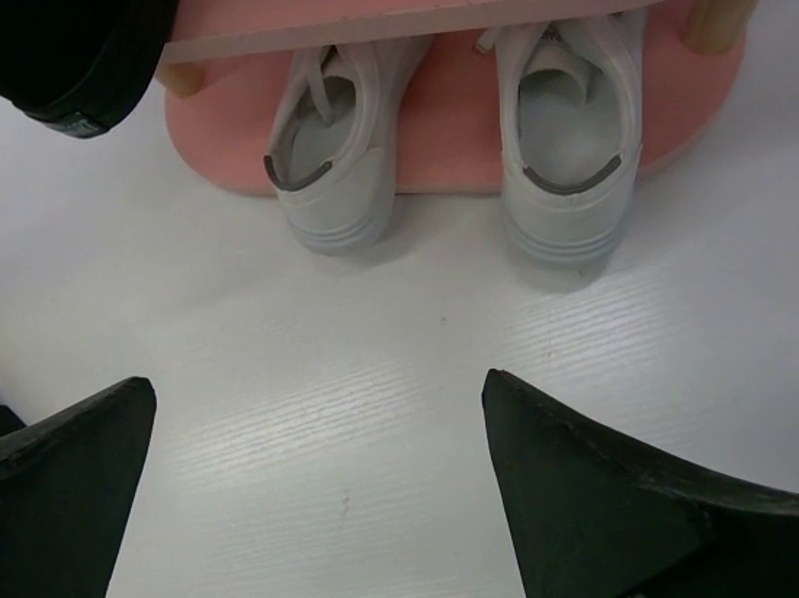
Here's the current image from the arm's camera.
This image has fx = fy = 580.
Input: Scanning the photo bottom row first and moving up, which gets encountered earlier, the white sneaker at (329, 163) or the black shoe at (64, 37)?
Output: The white sneaker.
Input: If a zoomed-in crop is centered on the black shoe and I want it on the white sneaker instead, which way do I slide the crop, right or left?
Output: Right.
Input: To crop the black shoe out of the photo while keeping the white sneaker, which edge should you trim from: bottom or top?
Output: Top.
Input: Swiping on a touchscreen showing this image from the black shoe straight over to the white sneaker, would the swipe go left or right?
Output: Right.
